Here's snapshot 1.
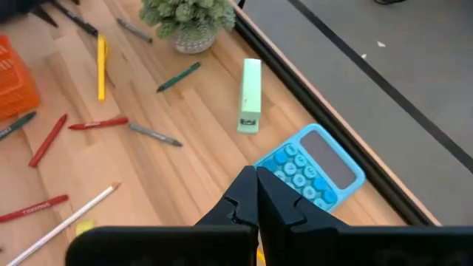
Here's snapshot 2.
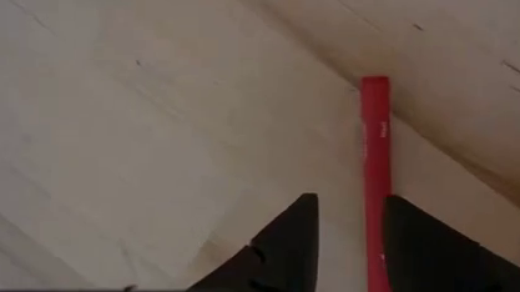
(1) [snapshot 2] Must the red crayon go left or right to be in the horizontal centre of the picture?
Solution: left
